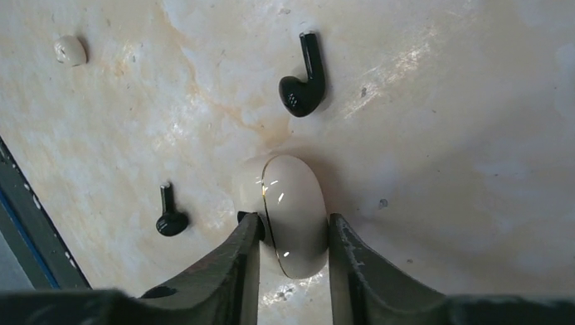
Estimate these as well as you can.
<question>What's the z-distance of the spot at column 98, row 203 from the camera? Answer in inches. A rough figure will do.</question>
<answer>Its depth is about 11 inches.</answer>
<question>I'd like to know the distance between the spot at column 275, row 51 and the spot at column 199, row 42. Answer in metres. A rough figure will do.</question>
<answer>The distance is about 0.04 metres.</answer>
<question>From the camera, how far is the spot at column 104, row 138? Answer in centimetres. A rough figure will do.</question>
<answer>25 centimetres from the camera.</answer>
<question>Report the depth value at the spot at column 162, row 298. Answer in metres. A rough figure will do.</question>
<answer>About 0.07 metres.</answer>
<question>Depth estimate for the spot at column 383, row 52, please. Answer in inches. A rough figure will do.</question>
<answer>The camera is 5 inches from the spot at column 383, row 52.</answer>
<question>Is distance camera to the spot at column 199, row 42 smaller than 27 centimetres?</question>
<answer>yep</answer>
